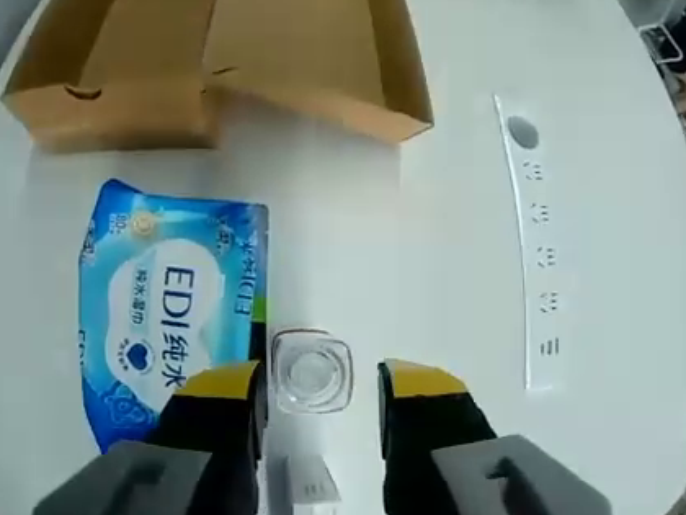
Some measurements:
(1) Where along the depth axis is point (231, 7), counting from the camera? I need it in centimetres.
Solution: Estimated at 17.2 cm.
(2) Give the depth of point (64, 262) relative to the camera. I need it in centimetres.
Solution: Looks like 20.3 cm.
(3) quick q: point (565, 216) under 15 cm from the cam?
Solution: no
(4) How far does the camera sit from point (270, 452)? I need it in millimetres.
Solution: I'd estimate 215 mm.
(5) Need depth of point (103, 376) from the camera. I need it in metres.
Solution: Roughly 0.169 m from the viewpoint.
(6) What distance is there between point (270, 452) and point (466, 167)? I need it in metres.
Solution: They're about 0.277 m apart.
